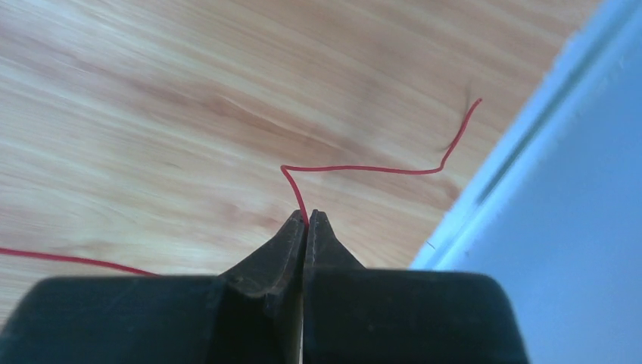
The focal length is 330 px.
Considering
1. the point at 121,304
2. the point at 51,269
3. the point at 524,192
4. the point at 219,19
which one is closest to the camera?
the point at 121,304

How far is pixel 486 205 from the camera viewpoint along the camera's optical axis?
22.9 centimetres

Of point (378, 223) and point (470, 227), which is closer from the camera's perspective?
point (378, 223)

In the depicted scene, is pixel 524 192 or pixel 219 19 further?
pixel 524 192

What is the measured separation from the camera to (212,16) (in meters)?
0.132

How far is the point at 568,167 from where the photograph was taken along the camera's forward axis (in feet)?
0.721

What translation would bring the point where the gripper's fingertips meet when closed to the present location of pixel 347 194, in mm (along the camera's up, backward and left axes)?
(10, -36, -23)

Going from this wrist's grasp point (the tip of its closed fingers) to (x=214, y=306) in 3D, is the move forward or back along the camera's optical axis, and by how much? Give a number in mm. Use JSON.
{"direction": "back", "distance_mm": 111}

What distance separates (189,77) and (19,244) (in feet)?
0.447

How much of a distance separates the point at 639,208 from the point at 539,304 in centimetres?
8.3

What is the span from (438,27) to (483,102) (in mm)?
47

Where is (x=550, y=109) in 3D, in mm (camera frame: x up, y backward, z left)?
(43, -196, -142)

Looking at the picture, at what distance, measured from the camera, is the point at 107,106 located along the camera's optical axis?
14.4cm

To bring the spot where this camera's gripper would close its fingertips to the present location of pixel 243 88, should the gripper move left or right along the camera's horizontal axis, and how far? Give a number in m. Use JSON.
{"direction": "left", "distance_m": 0.028}

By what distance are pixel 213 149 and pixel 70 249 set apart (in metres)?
0.105

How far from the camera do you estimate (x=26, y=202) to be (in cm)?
16.3

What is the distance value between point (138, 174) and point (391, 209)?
0.139 meters

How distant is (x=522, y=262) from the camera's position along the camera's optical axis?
0.236m

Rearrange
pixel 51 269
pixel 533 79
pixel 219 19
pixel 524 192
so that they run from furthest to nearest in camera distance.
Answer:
pixel 524 192 → pixel 51 269 → pixel 533 79 → pixel 219 19

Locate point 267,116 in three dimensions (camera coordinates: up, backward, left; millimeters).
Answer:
(31, -156, 24)

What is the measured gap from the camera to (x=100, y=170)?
0.522ft

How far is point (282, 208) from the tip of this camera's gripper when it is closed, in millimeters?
38

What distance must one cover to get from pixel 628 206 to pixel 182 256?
0.264 meters

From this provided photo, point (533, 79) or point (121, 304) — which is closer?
point (121, 304)

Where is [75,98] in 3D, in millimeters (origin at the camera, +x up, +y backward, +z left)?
(36, -141, 106)

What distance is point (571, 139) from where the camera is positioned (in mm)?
212

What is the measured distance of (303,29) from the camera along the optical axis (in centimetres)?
13.9
